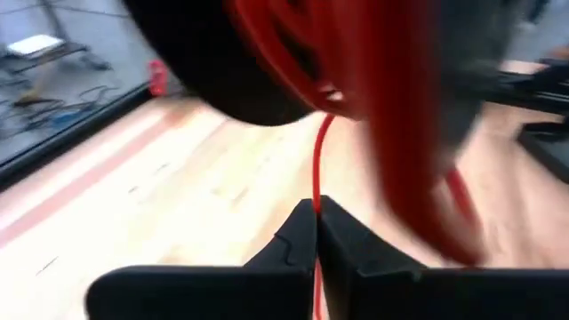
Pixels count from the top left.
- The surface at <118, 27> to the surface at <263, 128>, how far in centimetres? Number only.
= 365.2
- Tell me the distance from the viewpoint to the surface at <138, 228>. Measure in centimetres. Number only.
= 27.0
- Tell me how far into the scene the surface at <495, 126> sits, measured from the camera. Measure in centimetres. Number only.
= 37.8
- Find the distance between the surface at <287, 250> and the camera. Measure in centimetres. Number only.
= 6.5
